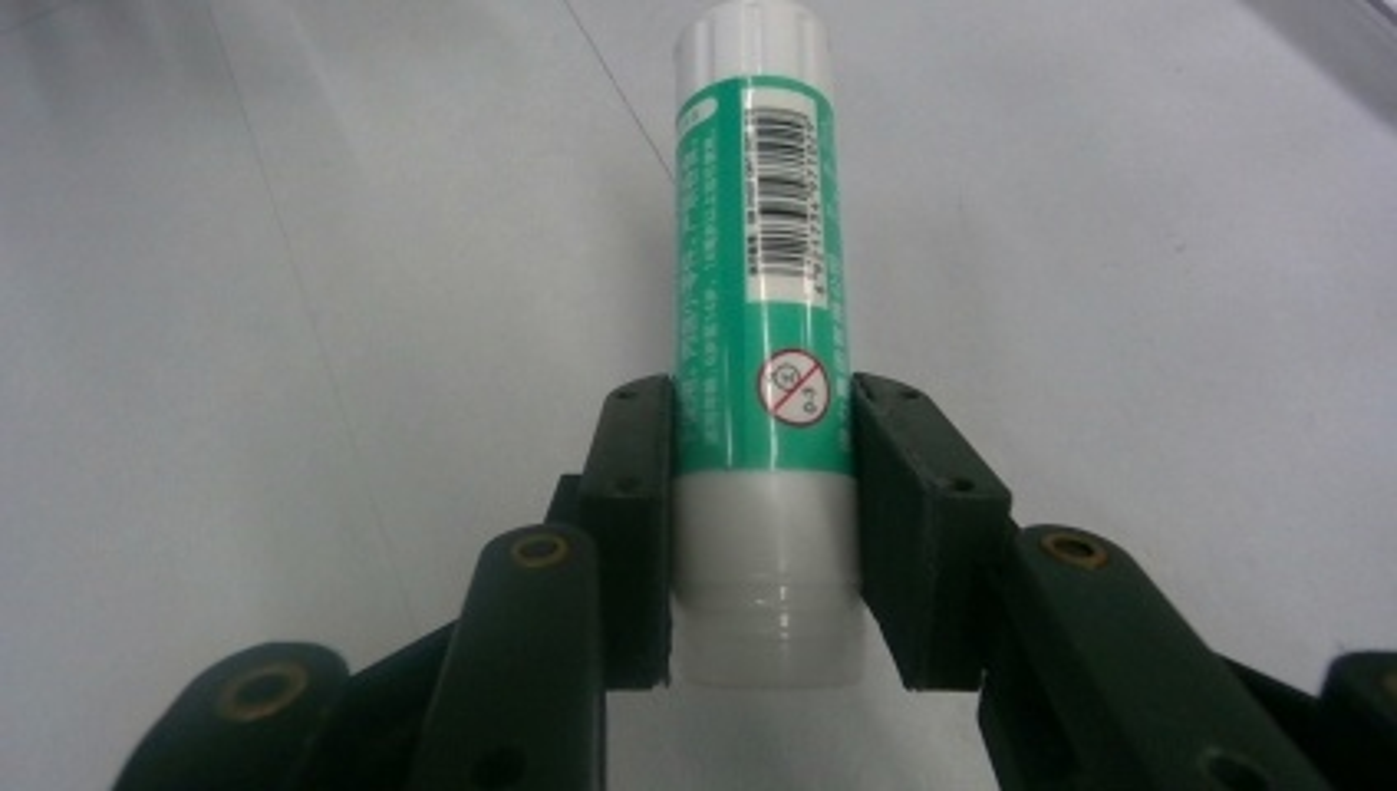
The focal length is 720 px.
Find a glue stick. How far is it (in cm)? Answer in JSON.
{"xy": [762, 486], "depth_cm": 7.5}
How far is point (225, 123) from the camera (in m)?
0.20
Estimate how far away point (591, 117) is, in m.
0.18
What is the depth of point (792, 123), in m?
0.09
